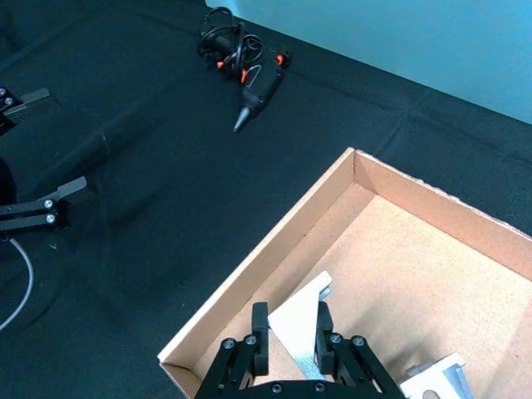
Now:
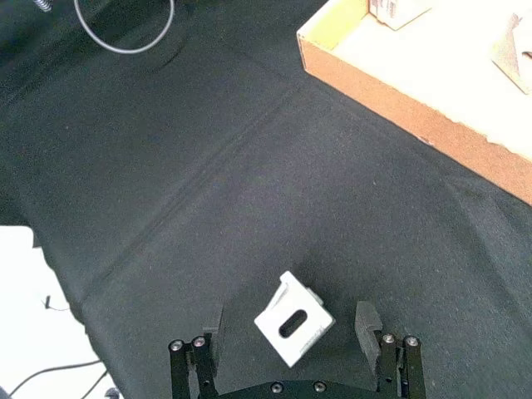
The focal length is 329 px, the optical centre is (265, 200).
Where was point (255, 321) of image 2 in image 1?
out of view
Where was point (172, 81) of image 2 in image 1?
[31, 353]
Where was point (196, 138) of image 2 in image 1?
out of view
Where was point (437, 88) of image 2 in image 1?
out of view
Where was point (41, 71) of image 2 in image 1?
out of view
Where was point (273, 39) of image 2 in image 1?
[154, 305]
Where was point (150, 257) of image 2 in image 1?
out of view
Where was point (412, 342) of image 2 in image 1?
on the gripper
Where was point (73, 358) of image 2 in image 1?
out of view
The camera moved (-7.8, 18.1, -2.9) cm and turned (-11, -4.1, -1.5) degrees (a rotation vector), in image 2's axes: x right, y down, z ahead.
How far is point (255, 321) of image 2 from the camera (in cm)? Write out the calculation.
In image 1: out of view, so can't triangulate
Depth ~ 21.0 cm
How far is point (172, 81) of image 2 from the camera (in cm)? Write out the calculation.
In image 1: (31, 353)
Lens distortion: small
Without the rotation = (31, 353) rotated by (11, 4.1, 1.5) degrees = (75, 272)
Parallax in y = 272 - 81 = 191 px
Pixels from centre = 272 - 200 = 72 px
Depth = (focal length * move down - pixels from centre * move ahead) / parallax = (329 * 18.1 - 72 * (-2.9)) / 191 = (5954.9 - (-208.8)) / 191 = 6163.7 / 191 = 32.3 cm
